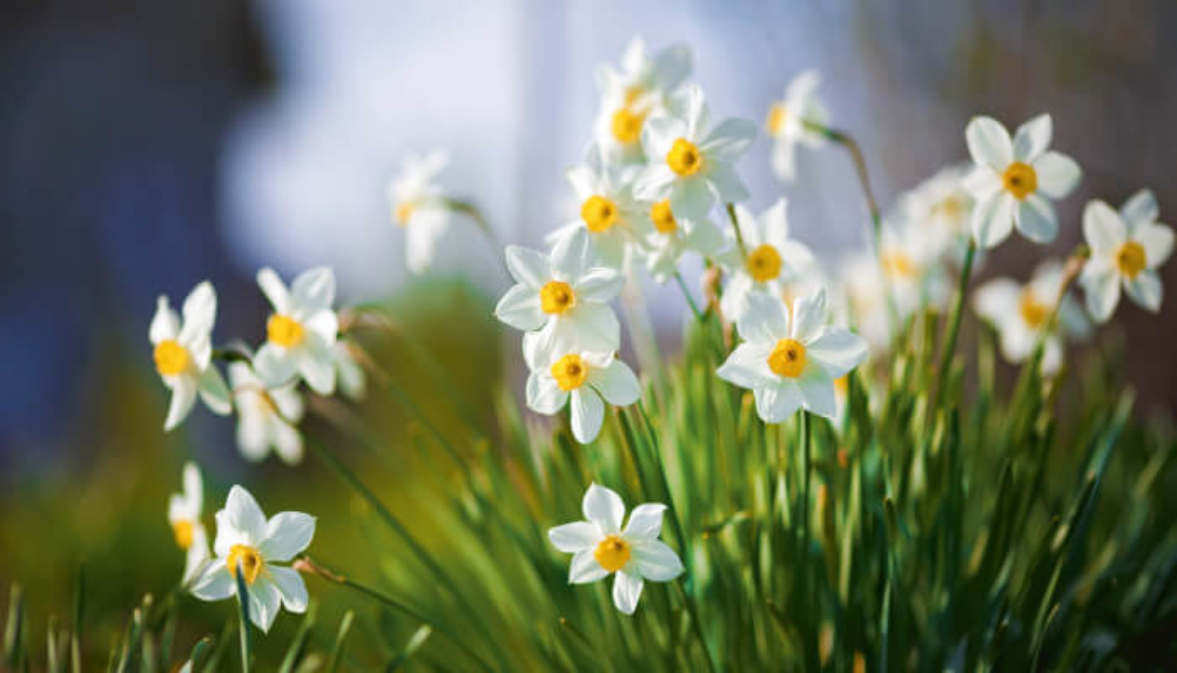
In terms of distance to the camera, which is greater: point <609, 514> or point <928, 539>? Point <928, 539>
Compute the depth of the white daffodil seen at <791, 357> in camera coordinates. Approximately 43.8 centimetres
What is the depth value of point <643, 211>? Approximately 48.8 centimetres
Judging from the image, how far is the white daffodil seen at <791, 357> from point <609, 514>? Approximately 11.0 centimetres
